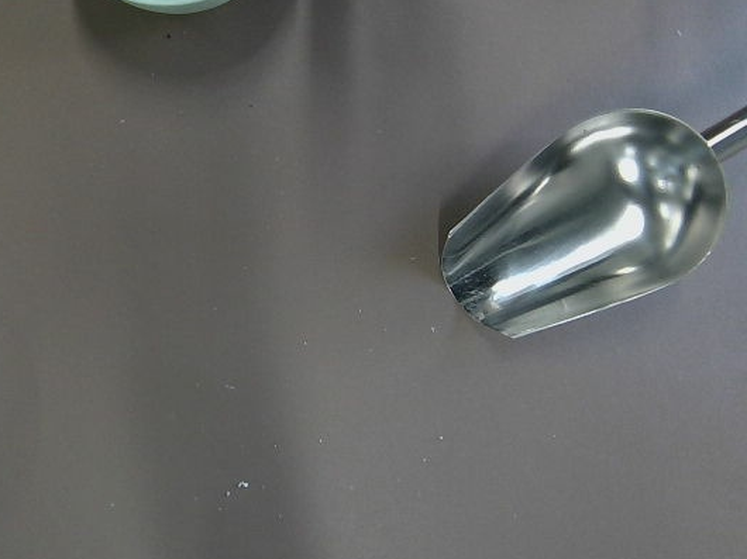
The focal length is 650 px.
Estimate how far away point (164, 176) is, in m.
0.390
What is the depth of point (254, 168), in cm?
38.7
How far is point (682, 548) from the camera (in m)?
0.370
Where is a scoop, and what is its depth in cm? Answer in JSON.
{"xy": [616, 207], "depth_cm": 35.3}
